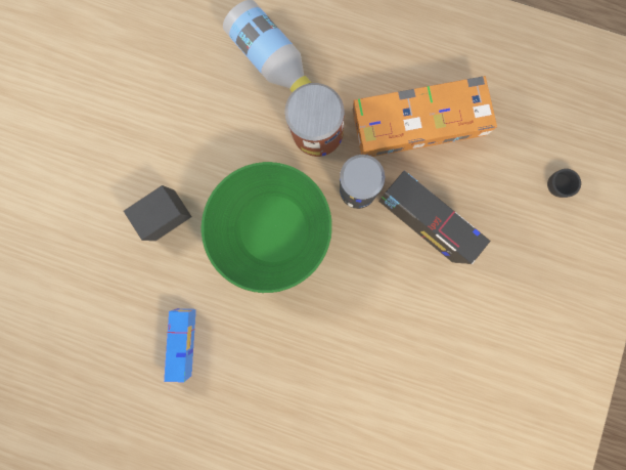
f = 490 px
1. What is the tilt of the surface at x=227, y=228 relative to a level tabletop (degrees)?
55
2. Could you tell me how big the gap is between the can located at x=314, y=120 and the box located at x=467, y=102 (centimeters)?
2
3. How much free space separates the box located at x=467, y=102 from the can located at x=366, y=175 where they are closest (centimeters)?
2
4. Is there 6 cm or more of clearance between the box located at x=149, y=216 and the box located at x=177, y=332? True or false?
true
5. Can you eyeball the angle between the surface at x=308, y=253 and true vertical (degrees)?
34
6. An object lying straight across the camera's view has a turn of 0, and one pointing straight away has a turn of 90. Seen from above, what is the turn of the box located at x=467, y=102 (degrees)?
10
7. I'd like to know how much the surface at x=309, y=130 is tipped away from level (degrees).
2
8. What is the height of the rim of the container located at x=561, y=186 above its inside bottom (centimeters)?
2
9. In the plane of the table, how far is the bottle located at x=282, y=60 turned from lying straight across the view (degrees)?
50
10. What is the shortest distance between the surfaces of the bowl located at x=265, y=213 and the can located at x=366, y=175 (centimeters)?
2
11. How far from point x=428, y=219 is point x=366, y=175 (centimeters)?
9
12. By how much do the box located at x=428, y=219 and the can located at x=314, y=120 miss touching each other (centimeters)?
9
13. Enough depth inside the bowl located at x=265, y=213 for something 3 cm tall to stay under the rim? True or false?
true
